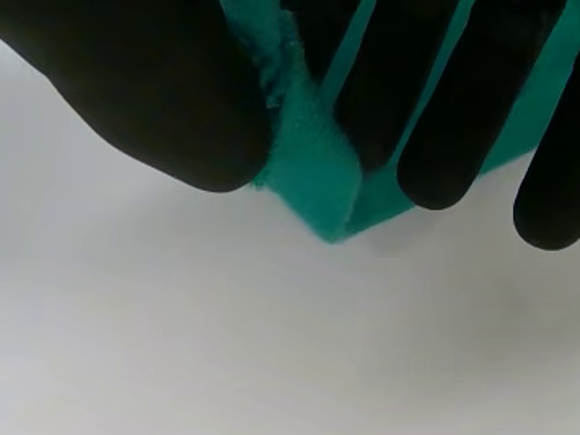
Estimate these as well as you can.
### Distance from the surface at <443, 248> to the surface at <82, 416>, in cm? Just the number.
13.1

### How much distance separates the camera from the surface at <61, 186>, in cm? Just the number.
22.1

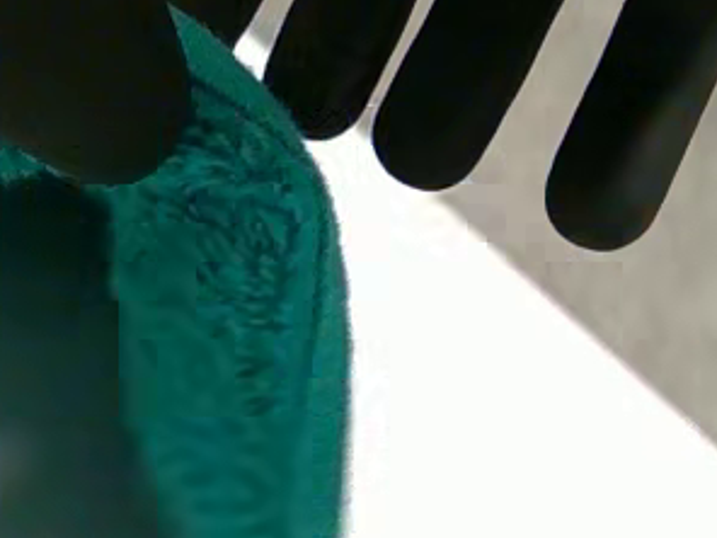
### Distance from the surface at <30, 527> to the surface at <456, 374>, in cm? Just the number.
25.1

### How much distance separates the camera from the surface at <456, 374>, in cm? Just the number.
44.9

